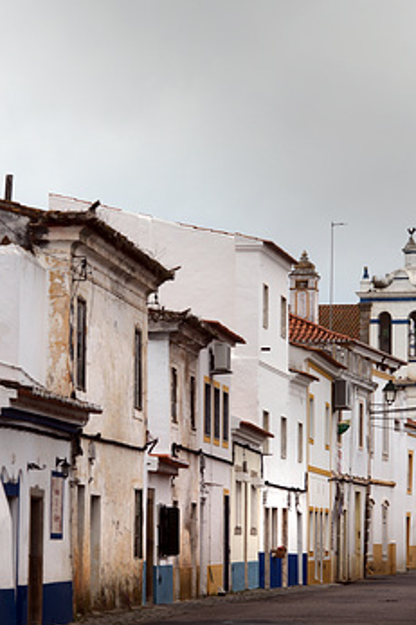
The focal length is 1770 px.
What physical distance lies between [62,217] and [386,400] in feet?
140

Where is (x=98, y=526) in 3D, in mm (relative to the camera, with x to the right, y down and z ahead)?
(-1982, 3869, 31772)

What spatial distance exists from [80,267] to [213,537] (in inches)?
655

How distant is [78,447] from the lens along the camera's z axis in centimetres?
2968

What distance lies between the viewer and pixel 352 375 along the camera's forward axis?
67.5m

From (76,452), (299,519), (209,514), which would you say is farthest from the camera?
(299,519)

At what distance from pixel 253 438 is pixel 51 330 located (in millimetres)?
21677

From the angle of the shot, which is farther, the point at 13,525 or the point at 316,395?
the point at 316,395

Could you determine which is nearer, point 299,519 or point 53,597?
point 53,597

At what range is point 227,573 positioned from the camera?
4700 centimetres

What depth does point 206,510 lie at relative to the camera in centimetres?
4422

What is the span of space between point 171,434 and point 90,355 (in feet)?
29.5

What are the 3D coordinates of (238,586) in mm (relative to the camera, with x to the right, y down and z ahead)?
(844, 7528, 48461)

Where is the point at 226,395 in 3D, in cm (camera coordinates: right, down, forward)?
(48, 222, 4727)

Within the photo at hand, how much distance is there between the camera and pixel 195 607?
35739 millimetres

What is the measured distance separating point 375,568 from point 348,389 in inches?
532

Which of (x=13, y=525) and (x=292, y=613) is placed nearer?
(x=13, y=525)

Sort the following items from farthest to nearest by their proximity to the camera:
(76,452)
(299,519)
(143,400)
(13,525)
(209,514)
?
(299,519)
(209,514)
(143,400)
(76,452)
(13,525)

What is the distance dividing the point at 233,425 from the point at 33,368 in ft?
65.5

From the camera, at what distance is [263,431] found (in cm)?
5100

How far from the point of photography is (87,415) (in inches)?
1113

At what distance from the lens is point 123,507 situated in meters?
34.0

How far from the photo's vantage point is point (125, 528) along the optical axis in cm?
3412
